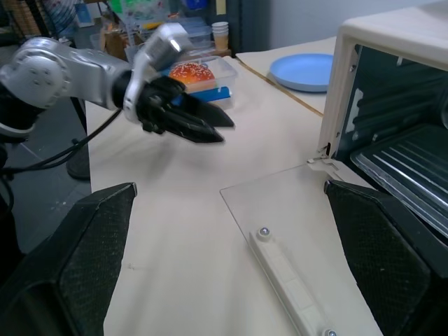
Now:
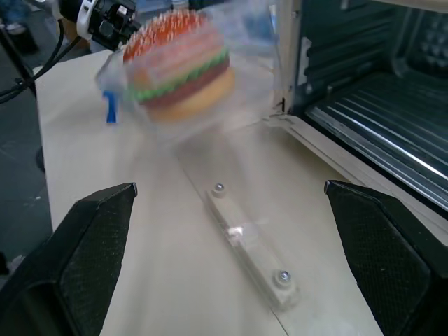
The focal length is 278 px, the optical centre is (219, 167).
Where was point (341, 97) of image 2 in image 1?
[387, 146]
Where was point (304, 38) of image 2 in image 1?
[357, 90]
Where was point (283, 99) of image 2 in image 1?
[328, 144]
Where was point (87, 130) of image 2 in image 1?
[131, 154]
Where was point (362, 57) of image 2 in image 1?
[410, 108]
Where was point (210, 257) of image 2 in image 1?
[252, 301]
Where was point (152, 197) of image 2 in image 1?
[194, 230]
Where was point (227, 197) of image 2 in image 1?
[272, 242]
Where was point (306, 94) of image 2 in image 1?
[352, 141]
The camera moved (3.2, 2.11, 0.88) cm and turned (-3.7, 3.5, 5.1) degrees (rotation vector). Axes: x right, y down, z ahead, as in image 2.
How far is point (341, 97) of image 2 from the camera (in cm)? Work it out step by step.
Match in image 1: (387, 146)
Lens distortion: small
With the camera's turn undone = (387, 146) rotated by (3.7, -3.5, -5.1) degrees = (363, 115)
Parallax in x = 363 - 341 = 22 px
Pixels from centre = 363 - 219 = 144 px
Depth = (focal length * move right - pixels from centre * move ahead) / parallax = (278 * 3.2 - 144 * 0.88) / 22 = (889.6 - 126.72) / 22 = 762.88 / 22 = 34.7 cm
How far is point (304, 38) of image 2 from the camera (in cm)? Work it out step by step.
Match in image 1: (357, 90)
Lens distortion: small
With the camera's turn undone = (357, 90) rotated by (3.7, -3.5, -5.1) degrees = (331, 61)
Parallax in x = 331 - 304 = 27 px
Pixels from centre = 331 - 219 = 112 px
Depth = (focal length * move right - pixels from centre * move ahead) / parallax = (278 * 3.2 - 112 * 0.88) / 27 = (889.6 - 98.56) / 27 = 791.04 / 27 = 29.3 cm
